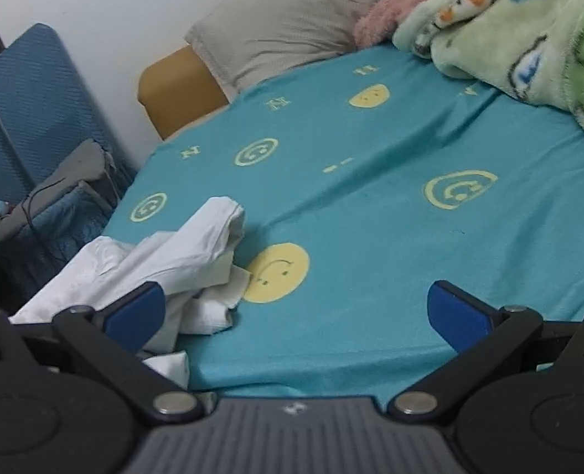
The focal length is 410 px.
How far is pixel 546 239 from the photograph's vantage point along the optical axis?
271mm

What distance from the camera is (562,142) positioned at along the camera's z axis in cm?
32.9

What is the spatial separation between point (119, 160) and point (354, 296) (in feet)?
3.77

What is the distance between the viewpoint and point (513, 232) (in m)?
0.29

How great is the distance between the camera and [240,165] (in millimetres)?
613

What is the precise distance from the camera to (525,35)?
0.40 m

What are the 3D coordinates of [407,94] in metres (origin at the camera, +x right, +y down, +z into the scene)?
(0.173, -0.210, 0.574)

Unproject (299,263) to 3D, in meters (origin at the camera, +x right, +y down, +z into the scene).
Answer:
(0.007, 0.024, 0.366)

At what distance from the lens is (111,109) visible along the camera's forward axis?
1211mm

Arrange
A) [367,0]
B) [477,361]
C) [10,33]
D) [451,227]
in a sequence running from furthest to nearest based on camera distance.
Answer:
[10,33], [367,0], [451,227], [477,361]

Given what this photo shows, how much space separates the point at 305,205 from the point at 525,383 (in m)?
0.38

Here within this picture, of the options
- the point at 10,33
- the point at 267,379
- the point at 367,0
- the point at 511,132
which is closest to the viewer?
the point at 267,379

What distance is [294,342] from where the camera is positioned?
0.965 ft

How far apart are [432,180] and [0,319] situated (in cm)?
39.6

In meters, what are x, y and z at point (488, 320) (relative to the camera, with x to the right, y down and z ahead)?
(0.049, 0.022, 0.095)

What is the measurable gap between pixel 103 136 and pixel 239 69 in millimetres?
576

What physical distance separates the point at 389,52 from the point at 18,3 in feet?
3.94

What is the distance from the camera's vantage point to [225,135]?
766mm

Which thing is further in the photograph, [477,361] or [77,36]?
[77,36]

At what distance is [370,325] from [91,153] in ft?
3.70

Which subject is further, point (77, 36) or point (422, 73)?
point (77, 36)

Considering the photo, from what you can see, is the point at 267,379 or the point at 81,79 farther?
the point at 81,79

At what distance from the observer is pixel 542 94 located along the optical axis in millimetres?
373
